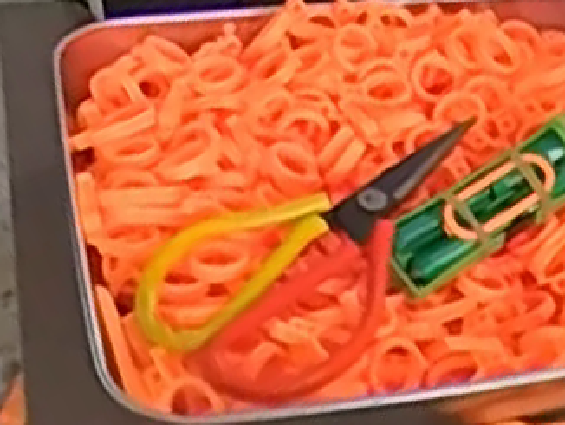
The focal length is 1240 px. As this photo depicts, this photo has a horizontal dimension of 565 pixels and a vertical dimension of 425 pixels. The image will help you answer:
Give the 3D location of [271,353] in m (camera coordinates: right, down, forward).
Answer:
(-0.004, 0.052, 0.461)

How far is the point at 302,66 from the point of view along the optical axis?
1.896ft

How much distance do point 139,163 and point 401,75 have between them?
0.419 ft

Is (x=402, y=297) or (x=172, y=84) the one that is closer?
(x=402, y=297)

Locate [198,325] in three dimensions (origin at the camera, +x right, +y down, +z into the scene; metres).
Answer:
(-0.030, 0.041, 0.463)

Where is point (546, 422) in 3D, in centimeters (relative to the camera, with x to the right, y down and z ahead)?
(10.6, 8.4, 49.2)

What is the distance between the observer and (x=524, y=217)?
20.13 inches

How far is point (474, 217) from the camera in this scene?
0.50 meters

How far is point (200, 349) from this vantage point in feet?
1.50

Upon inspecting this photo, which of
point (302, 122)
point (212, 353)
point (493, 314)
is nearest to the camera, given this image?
point (212, 353)

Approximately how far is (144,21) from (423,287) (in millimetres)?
203

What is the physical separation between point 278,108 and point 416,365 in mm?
142

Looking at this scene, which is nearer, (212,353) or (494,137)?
(212,353)

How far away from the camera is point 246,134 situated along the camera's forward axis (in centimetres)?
55.2

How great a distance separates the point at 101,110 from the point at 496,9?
206 millimetres

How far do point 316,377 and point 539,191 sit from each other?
132mm

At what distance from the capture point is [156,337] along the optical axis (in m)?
0.46

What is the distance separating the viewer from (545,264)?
1.707 ft

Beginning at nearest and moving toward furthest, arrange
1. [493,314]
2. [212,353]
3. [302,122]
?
[212,353] → [493,314] → [302,122]

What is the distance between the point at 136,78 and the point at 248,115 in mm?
63

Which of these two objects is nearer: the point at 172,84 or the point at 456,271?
the point at 456,271

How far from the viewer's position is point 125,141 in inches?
21.56

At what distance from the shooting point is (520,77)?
0.57 m
